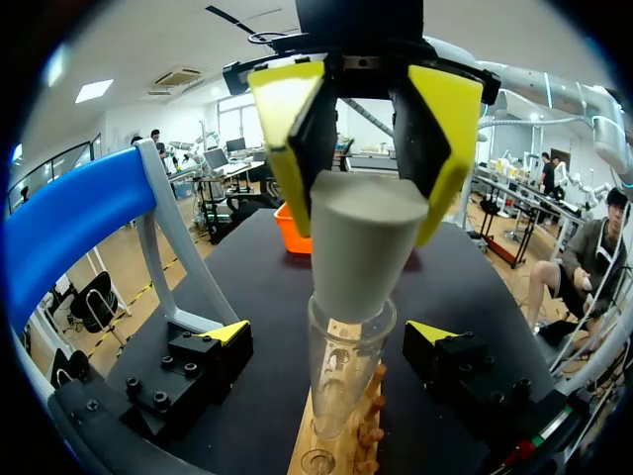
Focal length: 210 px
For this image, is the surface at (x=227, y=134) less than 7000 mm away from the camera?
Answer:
Yes.
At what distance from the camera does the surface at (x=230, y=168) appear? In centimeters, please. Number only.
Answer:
181.8
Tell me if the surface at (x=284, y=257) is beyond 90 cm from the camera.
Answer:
No.
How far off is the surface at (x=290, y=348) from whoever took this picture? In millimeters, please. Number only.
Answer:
253
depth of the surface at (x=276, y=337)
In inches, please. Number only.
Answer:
10.5
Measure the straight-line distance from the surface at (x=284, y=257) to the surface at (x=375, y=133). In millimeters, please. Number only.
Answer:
5014
